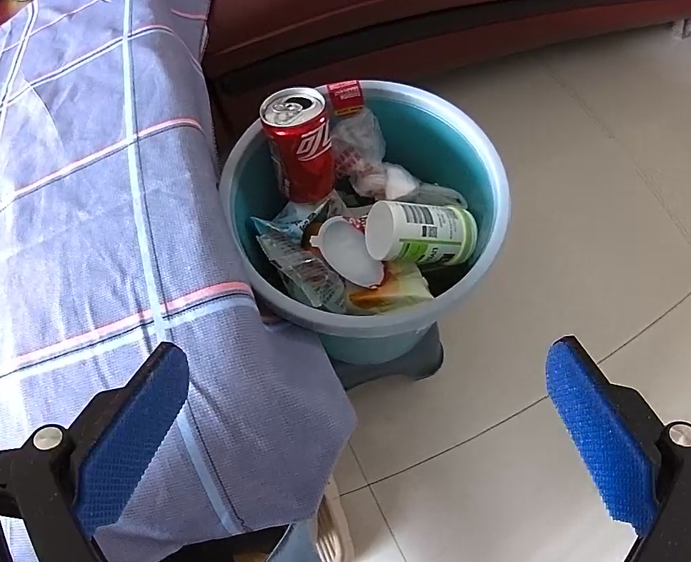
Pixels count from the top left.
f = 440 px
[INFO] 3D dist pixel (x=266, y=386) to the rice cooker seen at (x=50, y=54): not in frame
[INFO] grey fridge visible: no
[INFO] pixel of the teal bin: (x=482, y=184)
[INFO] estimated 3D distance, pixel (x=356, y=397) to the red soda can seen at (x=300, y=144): 0.475 meters
